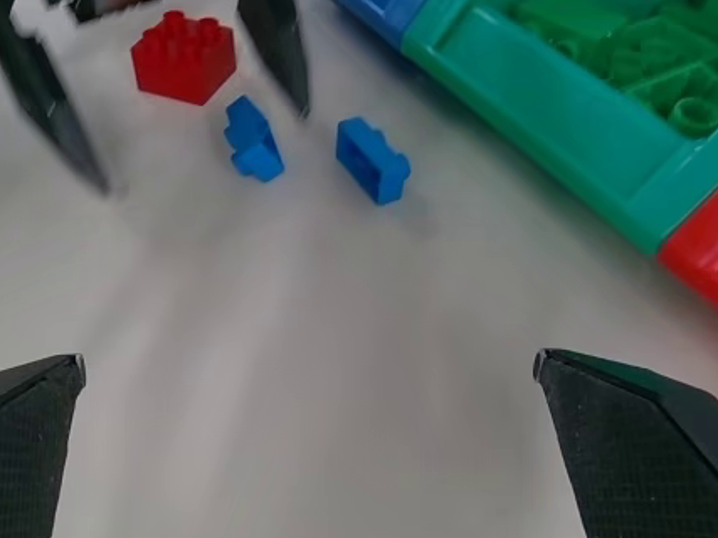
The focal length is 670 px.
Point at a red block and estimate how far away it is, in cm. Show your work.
Location: (182, 54)
Edge pixels: (133, 47), (236, 67)
Size in pixels = √((236 - 133)² + (67 - 47)²) = 105 px
True size ≈ 4.1 cm
Depth = focal length × true size / size in pixels = 670 × 4.1 / 105 = 26.2 cm
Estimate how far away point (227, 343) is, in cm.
19.0
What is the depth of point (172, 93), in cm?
26.3
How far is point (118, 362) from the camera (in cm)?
18.7
